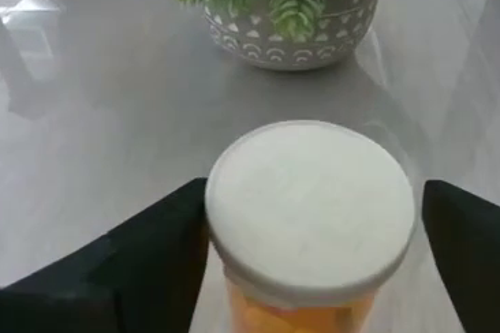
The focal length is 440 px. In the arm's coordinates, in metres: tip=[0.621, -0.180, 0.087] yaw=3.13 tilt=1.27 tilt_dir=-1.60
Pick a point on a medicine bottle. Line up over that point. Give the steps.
Medicine bottle: pixel (309, 210)
Where the gripper would land: (320, 197)
Gap right in the picture: about -0.005 m
Gap up in the picture: about -0.015 m
Picture right, in the arm's axes = (cos(yaw), sin(yaw)) = (cos(3.13), sin(3.13)) = (-1.000, 0.012)
Picture up, in the arm's axes = (-sin(yaw), cos(yaw)) = (-0.012, -1.000)
Move = gap right * picture right + gap up * picture up = -0.005 * (-1.000, 0.012) + (-0.015) * (-0.012, -1.000) = (0.005, 0.015) m
New position = tip + move = (0.621, -0.180) + (0.005, 0.015) = (0.626, -0.165) m
Distance to move = sqrt(0.005^2 + 0.015^2) = 0.016 m
Lined up already (within 0.02 m)? 0.016 < 0.02, so yes
